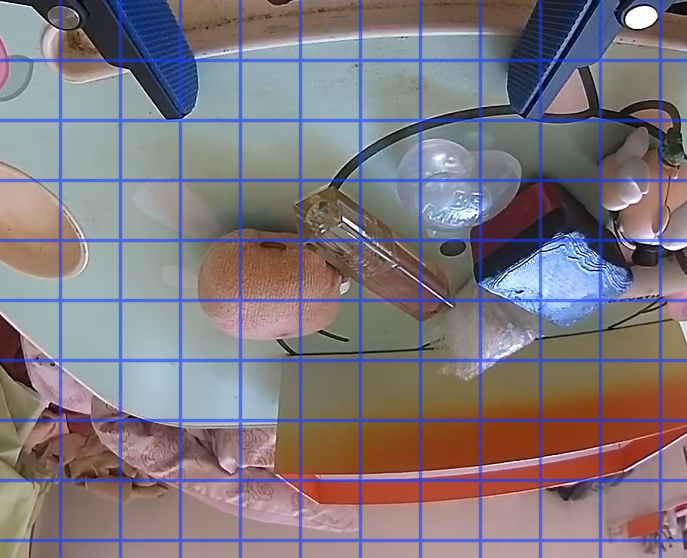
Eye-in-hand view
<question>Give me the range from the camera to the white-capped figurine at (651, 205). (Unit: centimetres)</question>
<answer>11.5</answer>
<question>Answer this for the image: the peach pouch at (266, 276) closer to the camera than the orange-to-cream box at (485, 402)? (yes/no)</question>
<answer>Yes.</answer>
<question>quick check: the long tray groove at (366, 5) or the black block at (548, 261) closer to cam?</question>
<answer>long tray groove</answer>
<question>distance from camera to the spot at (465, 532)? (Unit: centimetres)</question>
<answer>124.3</answer>
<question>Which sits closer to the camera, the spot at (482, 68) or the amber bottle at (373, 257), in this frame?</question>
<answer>spot at (482, 68)</answer>
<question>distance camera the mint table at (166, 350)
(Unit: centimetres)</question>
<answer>25.6</answer>
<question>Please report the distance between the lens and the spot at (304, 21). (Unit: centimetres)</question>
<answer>10.4</answer>
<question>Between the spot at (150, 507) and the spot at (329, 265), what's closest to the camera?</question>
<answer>spot at (329, 265)</answer>
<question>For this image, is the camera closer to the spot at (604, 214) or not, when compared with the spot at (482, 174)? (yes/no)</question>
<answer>No.</answer>
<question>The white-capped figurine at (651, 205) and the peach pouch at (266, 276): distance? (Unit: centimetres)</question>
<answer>12.5</answer>
